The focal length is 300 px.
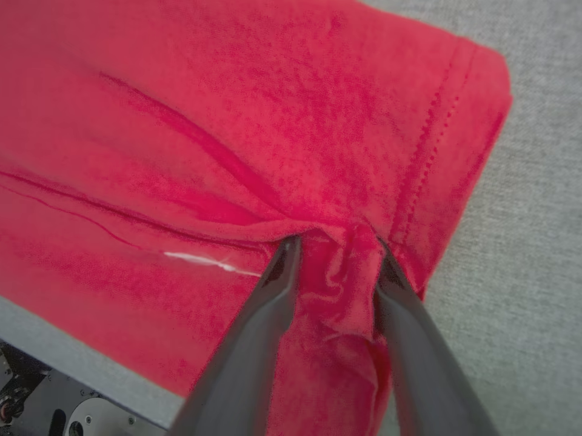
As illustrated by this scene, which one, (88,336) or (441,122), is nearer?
(441,122)

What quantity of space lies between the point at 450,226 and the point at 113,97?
0.502 feet

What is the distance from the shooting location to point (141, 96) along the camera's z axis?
0.136 metres

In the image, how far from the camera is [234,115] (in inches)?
4.78

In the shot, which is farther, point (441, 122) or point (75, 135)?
point (75, 135)

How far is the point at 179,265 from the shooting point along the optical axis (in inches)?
5.25

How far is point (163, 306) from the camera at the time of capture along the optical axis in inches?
5.27

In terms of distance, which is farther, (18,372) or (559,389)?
(18,372)

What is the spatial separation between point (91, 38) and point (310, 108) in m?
0.113

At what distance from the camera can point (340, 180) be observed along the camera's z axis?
10.8cm

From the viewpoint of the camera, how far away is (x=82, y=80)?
0.147 meters

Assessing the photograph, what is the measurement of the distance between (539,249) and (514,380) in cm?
4.3

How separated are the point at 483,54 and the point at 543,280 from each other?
7.6 cm

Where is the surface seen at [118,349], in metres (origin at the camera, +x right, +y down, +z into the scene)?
(-0.079, 0.061, 0.144)

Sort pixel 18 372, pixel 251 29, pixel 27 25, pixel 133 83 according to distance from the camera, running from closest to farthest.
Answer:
pixel 251 29 → pixel 133 83 → pixel 27 25 → pixel 18 372

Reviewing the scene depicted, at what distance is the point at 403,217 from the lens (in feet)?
0.334

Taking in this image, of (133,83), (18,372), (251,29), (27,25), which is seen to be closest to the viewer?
(251,29)

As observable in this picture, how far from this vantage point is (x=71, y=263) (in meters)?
0.148

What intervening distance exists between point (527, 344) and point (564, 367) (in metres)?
0.013

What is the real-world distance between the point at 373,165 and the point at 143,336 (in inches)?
4.87

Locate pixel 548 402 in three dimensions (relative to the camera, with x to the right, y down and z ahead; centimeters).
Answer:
(8.1, 5.9, 8.3)

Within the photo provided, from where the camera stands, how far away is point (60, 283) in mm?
150

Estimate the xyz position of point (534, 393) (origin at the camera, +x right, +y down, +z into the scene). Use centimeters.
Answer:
(7.7, 5.6, 8.4)
